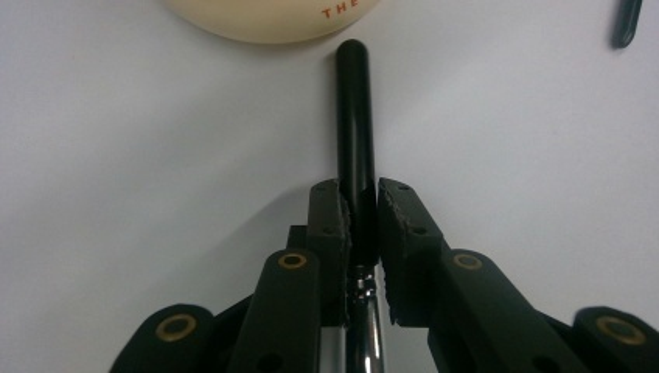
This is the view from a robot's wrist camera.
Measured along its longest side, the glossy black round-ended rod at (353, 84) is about 2.4 inches.
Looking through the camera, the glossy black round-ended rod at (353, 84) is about 3.7 inches away.
